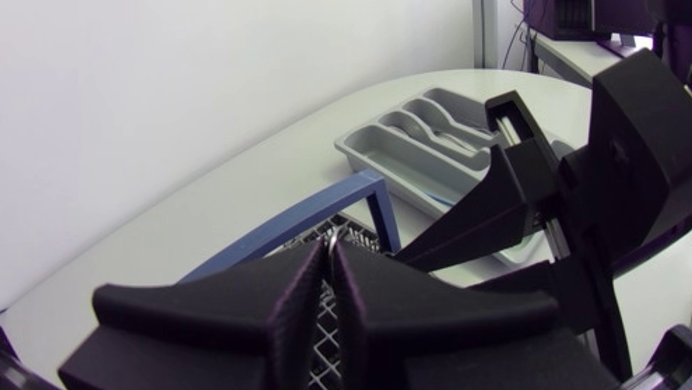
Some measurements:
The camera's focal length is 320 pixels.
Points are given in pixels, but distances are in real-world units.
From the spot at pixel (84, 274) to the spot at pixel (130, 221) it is 163 mm.
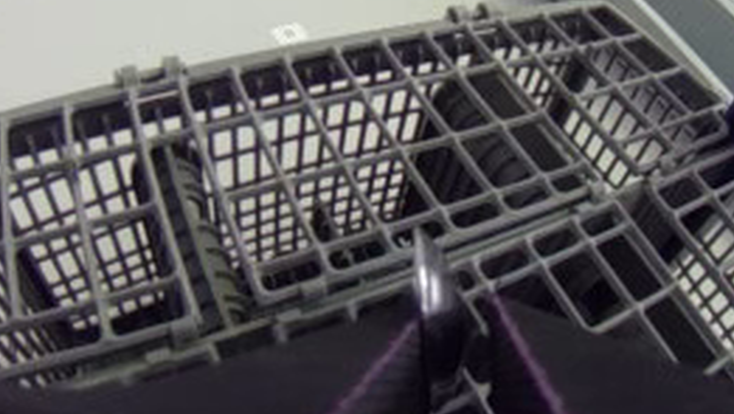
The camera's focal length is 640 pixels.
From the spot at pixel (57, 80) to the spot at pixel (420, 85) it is 235 mm.
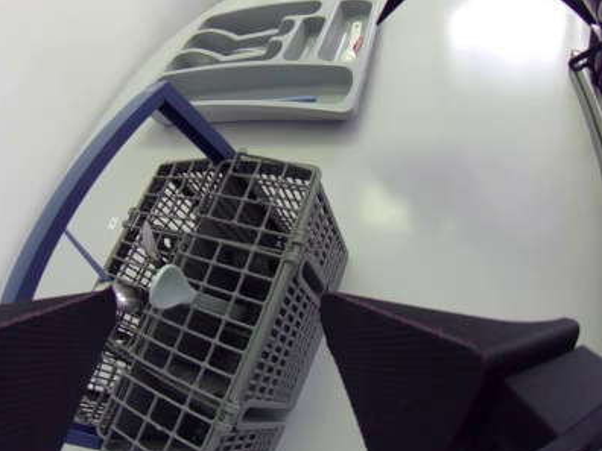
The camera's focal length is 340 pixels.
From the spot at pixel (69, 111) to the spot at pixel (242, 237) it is 618 mm.
